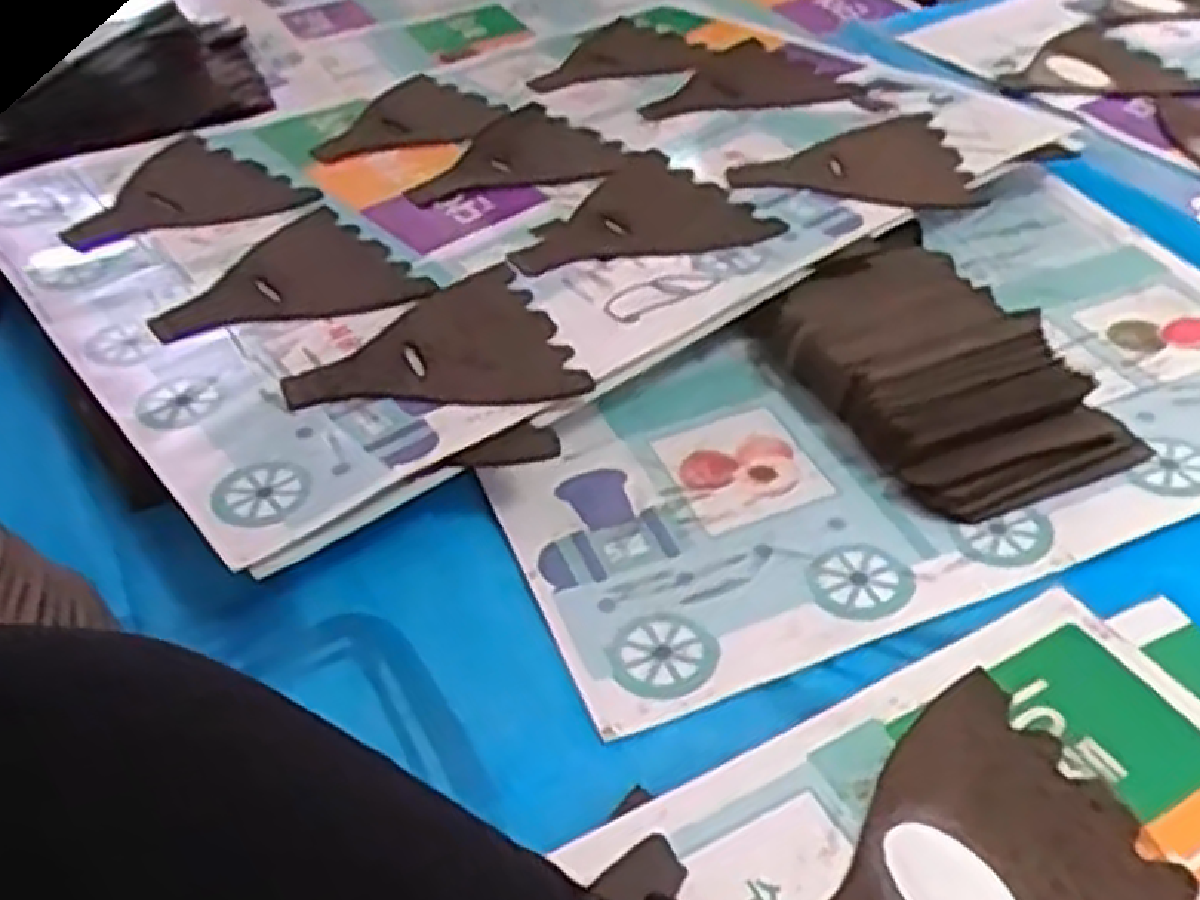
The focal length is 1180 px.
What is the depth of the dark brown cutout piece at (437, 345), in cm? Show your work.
Edge pixels: (282, 380), (591, 374)
Physical span ≈ 14.4 cm
Span in pixels = √((591 - 282)² + (380 - 374)²) = 309 px
Depth = focal length · physical span / span in pixels = 1180 · 14.4 / 309 = 55.0 cm
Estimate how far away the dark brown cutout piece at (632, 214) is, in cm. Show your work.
Edge pixels: (508, 258), (781, 220)
Physical span ≈ 14.9 cm
Span in pixels = √((781 - 508)² + (258 - 220)²) = 276 px
Depth = focal length · physical span / span in pixels = 1180 · 14.9 / 276 = 63.7 cm
